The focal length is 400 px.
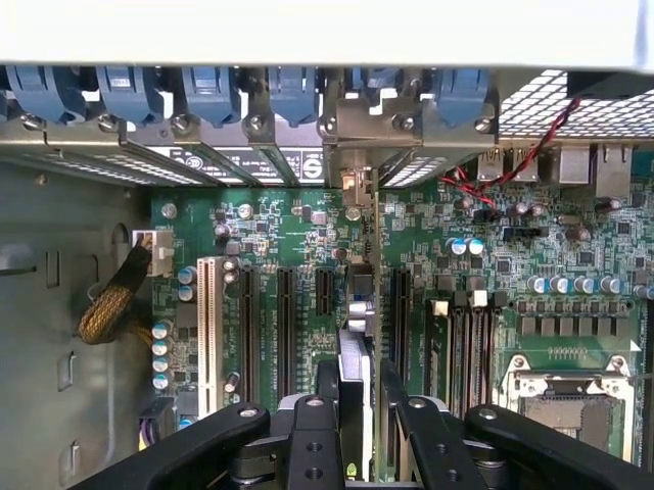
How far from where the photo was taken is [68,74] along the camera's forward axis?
0.098 meters

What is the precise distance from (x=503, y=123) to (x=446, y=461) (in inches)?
5.11

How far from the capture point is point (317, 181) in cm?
20.1

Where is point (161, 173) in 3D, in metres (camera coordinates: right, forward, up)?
(-0.068, 0.166, 0.032)

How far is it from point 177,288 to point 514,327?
18.7cm

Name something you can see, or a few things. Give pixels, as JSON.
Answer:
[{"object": "graphics card", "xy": [355, 379]}]

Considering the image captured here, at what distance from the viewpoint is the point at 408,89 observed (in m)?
0.106

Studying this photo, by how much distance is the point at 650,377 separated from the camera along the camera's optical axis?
21.4cm

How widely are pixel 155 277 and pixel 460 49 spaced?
19.9 centimetres

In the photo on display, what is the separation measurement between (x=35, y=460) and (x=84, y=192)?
0.345ft

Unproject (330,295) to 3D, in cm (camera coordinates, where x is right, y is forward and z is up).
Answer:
(0.2, 21.5, -2.4)

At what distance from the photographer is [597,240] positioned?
0.219 meters

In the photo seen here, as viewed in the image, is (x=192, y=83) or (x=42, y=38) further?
(x=192, y=83)

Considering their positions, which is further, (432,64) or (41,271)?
(41,271)

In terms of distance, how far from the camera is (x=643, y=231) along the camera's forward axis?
21.9 cm

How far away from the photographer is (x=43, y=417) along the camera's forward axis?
0.148 meters

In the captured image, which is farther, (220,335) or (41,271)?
(220,335)

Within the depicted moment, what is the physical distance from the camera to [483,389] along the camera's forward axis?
0.221 m
